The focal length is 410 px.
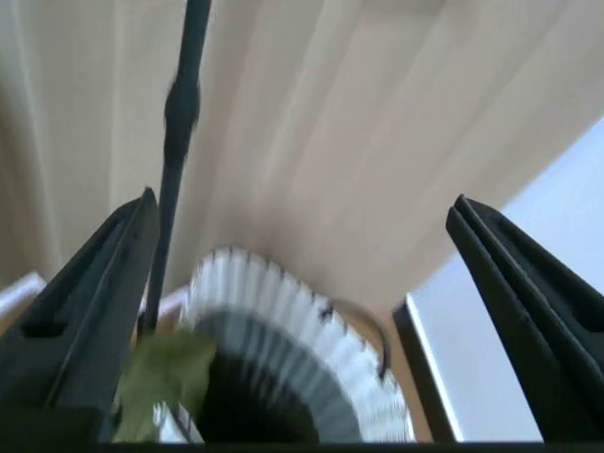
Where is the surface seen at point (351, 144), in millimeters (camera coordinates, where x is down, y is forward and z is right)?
(-164, 826, 99)

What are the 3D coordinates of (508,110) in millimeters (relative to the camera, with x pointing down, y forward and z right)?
(-212, 762, 377)

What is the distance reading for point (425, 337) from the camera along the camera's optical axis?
1.229m

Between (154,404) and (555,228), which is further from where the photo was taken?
(555,228)

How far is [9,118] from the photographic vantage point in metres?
0.623

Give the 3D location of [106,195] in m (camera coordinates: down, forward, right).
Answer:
(-0.062, 0.803, -0.398)

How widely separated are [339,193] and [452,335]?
541mm

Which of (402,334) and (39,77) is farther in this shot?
(402,334)

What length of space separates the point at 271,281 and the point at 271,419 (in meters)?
0.414

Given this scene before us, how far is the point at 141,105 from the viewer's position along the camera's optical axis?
65.9 centimetres

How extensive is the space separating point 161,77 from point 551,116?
699 millimetres

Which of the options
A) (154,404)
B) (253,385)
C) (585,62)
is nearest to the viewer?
(154,404)

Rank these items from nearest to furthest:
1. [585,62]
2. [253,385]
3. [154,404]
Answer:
[154,404] → [585,62] → [253,385]

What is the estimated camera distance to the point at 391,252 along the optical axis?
44.91 inches

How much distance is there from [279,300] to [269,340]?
0.133 meters

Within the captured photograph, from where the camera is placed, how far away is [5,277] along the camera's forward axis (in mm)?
922

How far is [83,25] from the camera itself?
54.0 centimetres

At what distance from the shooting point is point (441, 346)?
1.179 m

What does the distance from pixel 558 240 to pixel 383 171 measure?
0.391m

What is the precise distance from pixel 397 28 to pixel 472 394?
91.6 centimetres

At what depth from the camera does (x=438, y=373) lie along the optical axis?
1186 millimetres

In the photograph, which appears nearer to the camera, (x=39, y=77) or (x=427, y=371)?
(x=39, y=77)

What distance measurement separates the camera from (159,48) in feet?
1.947
